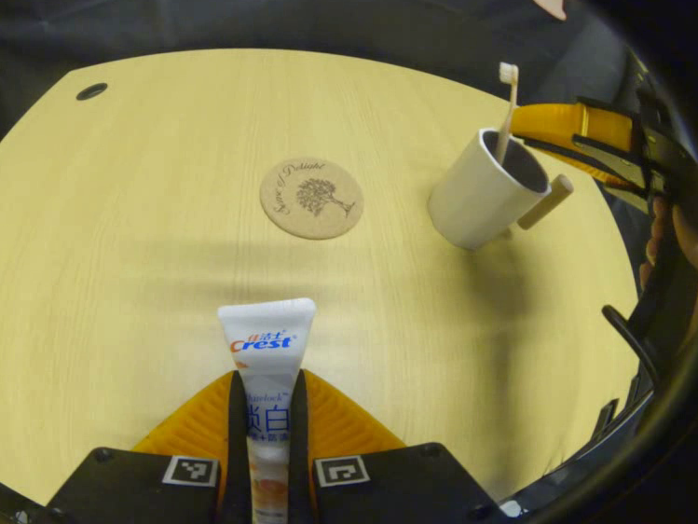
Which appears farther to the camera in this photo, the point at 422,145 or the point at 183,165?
the point at 422,145

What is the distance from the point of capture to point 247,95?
331 mm

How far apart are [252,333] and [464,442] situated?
24.2 cm

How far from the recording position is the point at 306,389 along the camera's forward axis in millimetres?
117

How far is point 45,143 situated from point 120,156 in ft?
0.568

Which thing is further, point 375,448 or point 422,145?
point 422,145

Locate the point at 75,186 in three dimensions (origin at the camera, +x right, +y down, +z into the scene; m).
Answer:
(-0.288, -0.096, 0.212)

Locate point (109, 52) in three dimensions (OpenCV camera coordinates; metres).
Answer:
(-0.520, -0.592, 0.363)

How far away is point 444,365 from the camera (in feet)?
0.793

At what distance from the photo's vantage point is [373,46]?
1.751ft

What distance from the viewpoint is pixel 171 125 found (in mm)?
278

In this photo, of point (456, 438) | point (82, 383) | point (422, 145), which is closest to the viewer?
point (82, 383)

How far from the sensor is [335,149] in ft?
1.038

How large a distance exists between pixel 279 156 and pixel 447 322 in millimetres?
251

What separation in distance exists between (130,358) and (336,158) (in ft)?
0.975

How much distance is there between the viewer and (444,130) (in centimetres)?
40.0

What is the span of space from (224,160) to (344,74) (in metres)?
0.310

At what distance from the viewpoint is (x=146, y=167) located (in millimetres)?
245

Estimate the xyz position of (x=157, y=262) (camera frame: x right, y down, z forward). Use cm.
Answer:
(-15.7, 0.1, 21.0)

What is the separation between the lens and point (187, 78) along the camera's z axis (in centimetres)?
32.8

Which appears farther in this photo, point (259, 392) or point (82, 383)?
point (82, 383)

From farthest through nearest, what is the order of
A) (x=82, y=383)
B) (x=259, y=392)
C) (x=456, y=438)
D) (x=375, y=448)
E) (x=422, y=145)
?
(x=422, y=145), (x=456, y=438), (x=82, y=383), (x=259, y=392), (x=375, y=448)

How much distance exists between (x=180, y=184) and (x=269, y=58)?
35.9 cm
